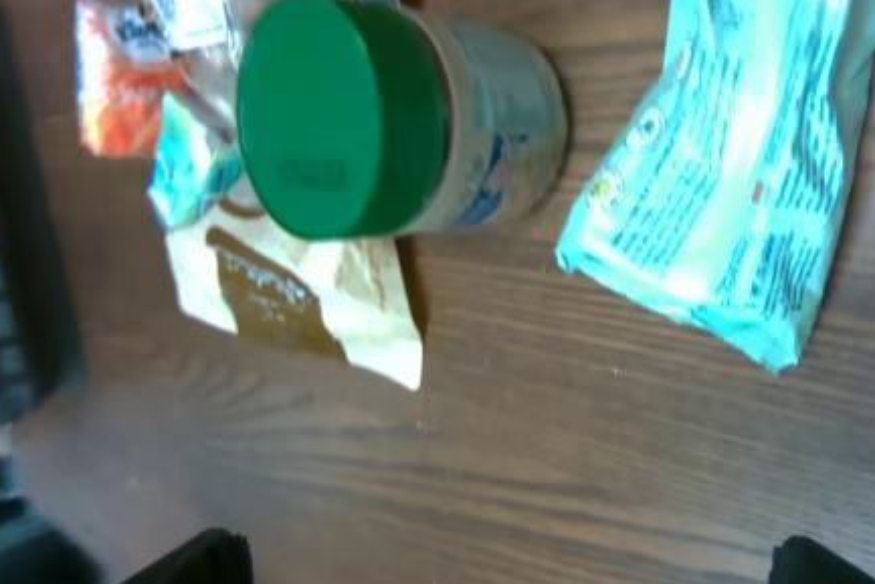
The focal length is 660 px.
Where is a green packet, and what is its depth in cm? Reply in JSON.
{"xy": [706, 217], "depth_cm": 17.0}
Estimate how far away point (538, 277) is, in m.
0.243
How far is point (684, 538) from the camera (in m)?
0.227
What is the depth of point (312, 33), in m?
0.167
